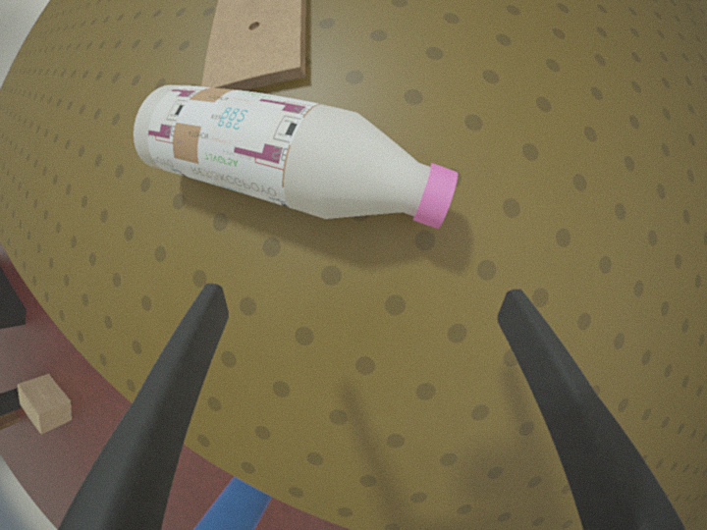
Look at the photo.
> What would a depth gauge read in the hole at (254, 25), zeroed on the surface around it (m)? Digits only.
0.004
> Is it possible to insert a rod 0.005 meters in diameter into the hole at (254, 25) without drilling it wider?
Yes.
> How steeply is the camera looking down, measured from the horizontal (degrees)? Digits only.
83
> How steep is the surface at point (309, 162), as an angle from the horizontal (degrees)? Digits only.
18
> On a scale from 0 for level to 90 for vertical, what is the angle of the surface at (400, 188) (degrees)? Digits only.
32
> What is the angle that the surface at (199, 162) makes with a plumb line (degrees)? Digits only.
43
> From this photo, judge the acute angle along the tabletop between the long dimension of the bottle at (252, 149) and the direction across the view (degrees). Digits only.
19
